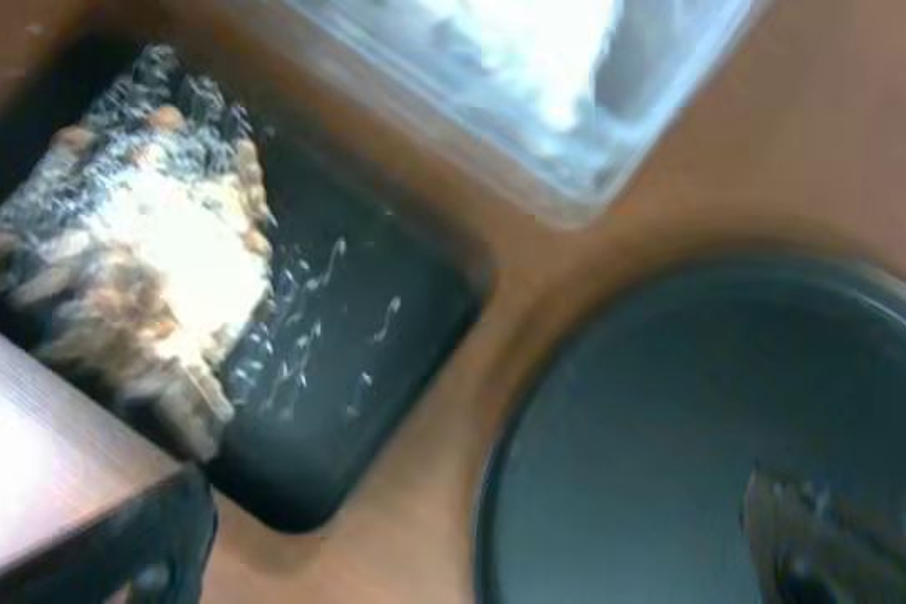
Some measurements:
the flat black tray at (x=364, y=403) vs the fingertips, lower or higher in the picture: Higher.
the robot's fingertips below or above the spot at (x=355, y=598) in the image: Above.
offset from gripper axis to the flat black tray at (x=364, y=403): Left 3 inches; down 5 inches.
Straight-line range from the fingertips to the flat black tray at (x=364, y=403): 10 inches.
